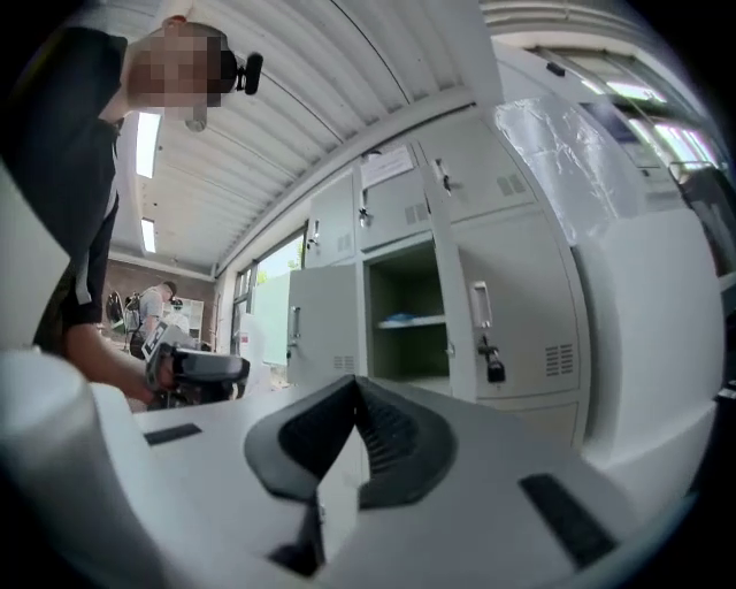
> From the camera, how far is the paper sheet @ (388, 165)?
around 59.6 cm
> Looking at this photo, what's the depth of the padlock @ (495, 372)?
around 16.9 cm
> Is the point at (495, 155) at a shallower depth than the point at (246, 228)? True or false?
true
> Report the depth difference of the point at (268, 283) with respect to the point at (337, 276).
around 198.1 cm
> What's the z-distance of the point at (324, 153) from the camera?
around 152.2 cm
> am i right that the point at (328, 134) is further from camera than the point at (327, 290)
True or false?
true
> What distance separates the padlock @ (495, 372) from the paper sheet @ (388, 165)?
around 73.9 cm
